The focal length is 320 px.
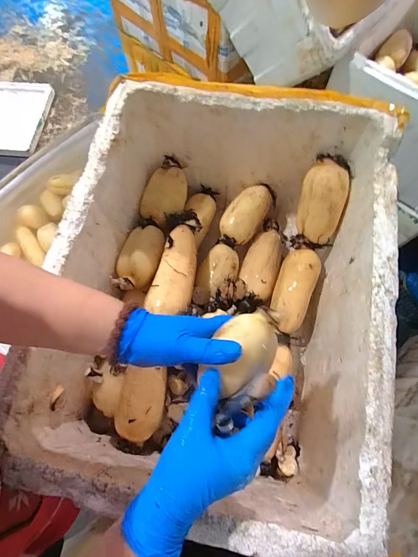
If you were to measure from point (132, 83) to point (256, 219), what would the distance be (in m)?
0.323

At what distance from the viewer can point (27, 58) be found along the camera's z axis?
6.577 ft

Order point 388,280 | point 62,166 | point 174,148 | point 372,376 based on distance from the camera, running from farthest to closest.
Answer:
point 62,166 → point 174,148 → point 388,280 → point 372,376

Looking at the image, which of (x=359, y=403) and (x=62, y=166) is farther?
(x=62, y=166)

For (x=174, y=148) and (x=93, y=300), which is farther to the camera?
(x=174, y=148)

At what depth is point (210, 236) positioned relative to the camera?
768 mm

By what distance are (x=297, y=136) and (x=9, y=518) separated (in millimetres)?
689

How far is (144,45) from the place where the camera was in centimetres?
132.6

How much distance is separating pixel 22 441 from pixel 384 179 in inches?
23.43

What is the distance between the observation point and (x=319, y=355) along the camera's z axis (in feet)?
1.853

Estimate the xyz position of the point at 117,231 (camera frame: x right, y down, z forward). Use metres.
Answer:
(-0.162, -0.083, 0.562)

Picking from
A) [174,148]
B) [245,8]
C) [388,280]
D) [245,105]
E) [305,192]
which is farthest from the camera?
[245,8]

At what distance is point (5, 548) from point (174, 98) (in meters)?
0.664

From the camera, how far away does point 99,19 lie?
221.6 cm

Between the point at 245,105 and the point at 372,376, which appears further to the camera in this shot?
the point at 245,105

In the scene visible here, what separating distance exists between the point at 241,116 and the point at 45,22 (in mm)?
2479

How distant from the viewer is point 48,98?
6.002ft

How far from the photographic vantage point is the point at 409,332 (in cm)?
128.9

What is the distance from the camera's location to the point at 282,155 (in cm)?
60.1

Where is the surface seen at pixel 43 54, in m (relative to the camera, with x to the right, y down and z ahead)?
(-1.040, -1.400, 2.005)

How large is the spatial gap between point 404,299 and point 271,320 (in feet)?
3.944

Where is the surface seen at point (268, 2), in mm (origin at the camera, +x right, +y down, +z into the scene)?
(140, -651, 783)

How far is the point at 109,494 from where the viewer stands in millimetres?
326
